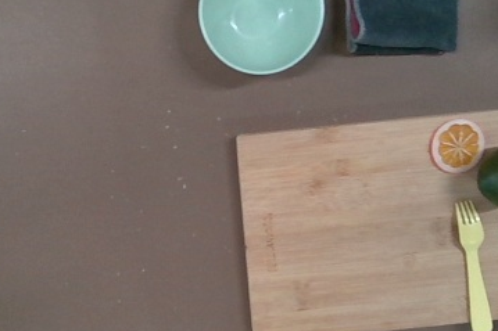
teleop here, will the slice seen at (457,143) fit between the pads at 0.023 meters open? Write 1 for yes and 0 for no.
0
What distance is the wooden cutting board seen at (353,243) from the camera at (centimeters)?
59.1 centimeters
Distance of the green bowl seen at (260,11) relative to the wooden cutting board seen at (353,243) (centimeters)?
27.0 centimeters
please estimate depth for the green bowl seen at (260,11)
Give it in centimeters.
55.4 centimeters
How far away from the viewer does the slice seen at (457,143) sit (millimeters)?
568 millimeters
